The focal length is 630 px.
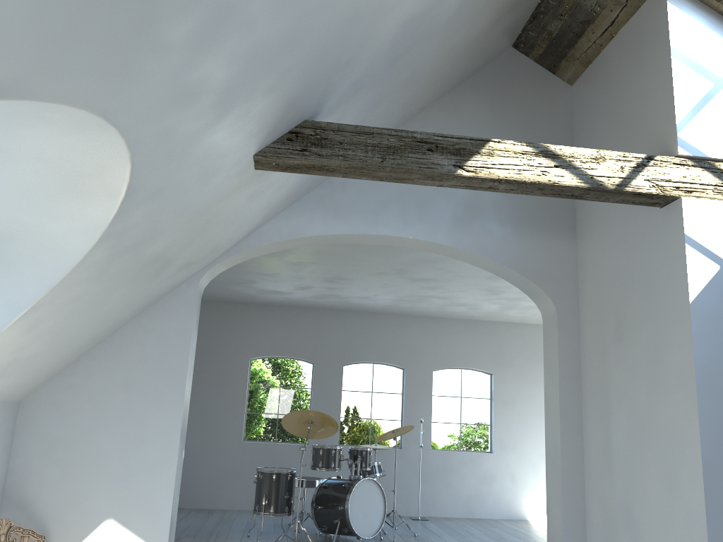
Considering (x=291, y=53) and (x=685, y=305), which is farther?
(x=685, y=305)

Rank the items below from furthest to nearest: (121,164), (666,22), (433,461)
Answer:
(433,461)
(666,22)
(121,164)

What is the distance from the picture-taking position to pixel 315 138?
10.8ft

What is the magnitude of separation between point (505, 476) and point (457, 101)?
21.1 ft

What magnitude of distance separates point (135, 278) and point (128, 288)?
107 mm

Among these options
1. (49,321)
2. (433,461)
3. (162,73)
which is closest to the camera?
(162,73)

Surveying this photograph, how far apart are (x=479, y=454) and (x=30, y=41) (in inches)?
349

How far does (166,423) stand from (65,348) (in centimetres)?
80

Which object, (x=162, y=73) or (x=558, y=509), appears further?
(x=558, y=509)

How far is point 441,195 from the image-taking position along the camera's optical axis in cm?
467

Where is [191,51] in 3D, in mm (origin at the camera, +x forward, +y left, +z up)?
(2098, 569, 737)

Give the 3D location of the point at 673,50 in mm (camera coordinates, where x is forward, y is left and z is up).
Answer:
(3681, -1833, 1297)

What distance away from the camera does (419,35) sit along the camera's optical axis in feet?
11.2

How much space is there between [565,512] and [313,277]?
4113 millimetres

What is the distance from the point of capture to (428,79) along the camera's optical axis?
4.24m

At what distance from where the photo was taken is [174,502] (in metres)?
4.05

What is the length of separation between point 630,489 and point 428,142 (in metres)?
2.39

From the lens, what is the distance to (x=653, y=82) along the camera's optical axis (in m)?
3.84

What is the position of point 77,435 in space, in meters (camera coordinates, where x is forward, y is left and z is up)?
(3.98, 1.81, -1.05)

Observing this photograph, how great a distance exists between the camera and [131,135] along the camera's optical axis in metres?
2.28

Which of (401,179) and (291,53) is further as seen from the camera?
(401,179)

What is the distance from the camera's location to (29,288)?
2890mm

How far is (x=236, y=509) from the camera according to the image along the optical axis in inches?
346
